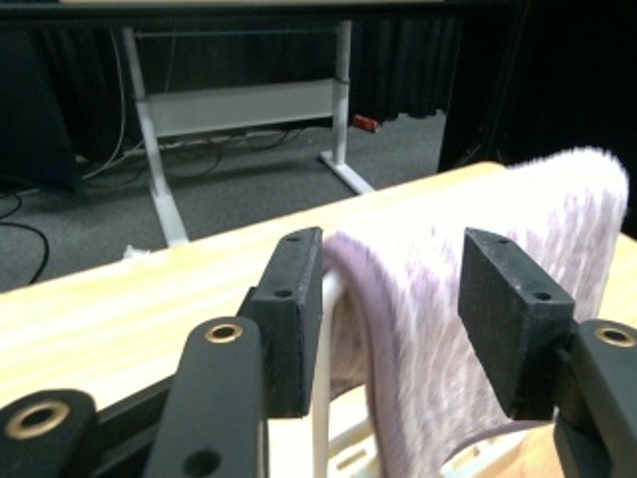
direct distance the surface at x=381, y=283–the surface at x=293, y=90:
166.4 centimetres
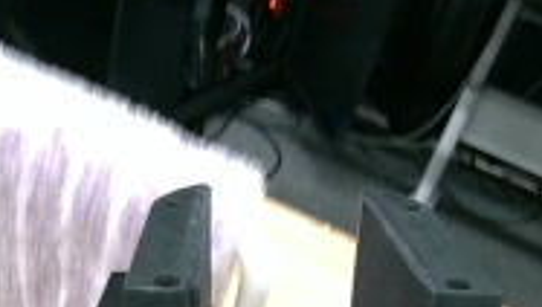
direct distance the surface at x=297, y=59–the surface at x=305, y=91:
16.9 centimetres
